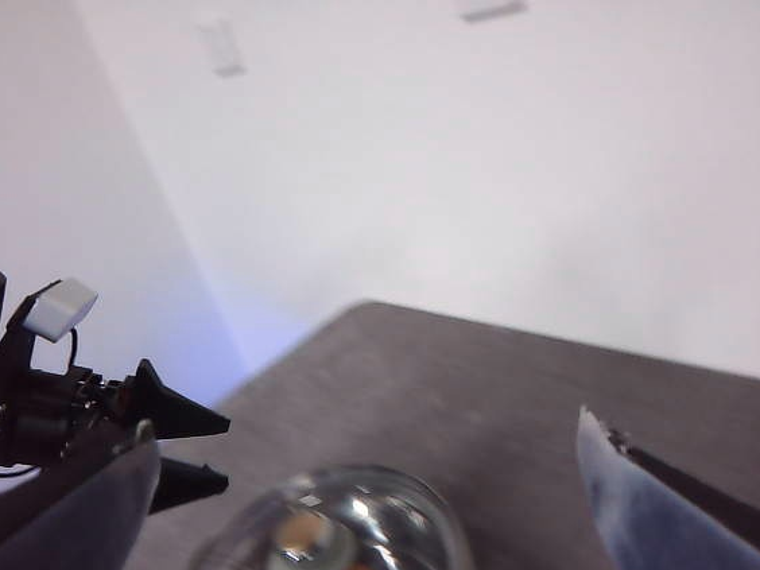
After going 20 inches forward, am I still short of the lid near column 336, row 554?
No.

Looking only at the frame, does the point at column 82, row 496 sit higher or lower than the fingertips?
Lower.

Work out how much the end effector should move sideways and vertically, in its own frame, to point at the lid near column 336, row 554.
1.1 inches left, then 10.2 inches down.

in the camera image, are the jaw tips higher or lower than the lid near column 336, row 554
Higher.

